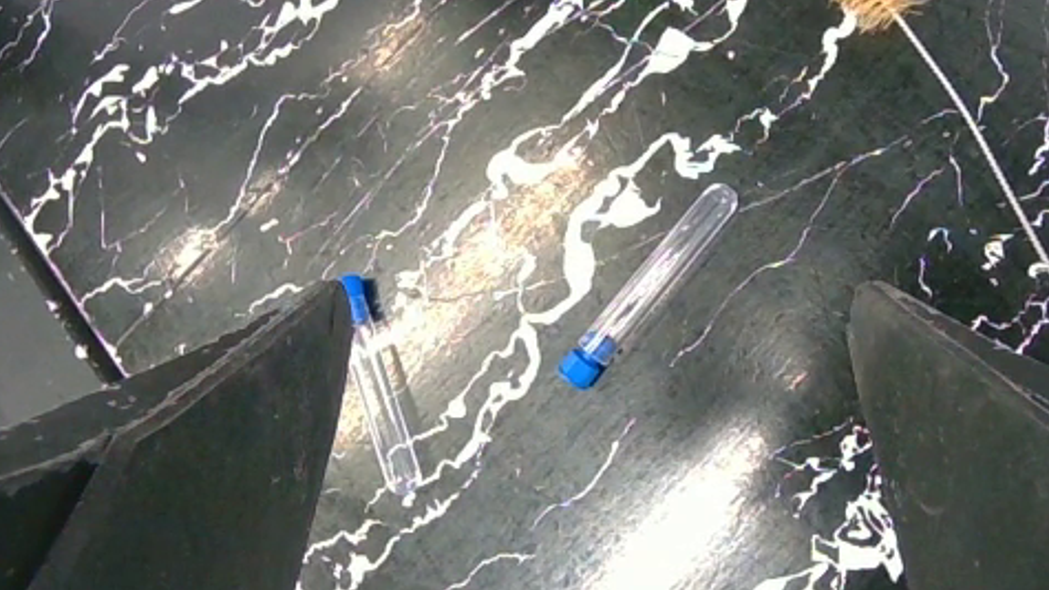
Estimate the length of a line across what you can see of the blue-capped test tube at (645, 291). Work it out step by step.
True size: about 8.8 cm
Opposite edges: (570, 382), (732, 190)
Apparent size = sqrt((732 - 570)^2 + (382 - 190)^2) = 251 px
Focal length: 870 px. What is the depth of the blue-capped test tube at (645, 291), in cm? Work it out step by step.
Distance = focal length * true size / apparent size = 870 * 8.8 / 251 = 30.5 cm
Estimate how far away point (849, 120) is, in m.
0.305
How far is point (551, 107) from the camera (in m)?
0.336
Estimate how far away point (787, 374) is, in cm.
29.4
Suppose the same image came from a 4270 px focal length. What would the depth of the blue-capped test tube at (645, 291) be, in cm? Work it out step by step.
Distance = focal length * true size / apparent size = 4270 * 8.8 / 251 = 149.7 cm
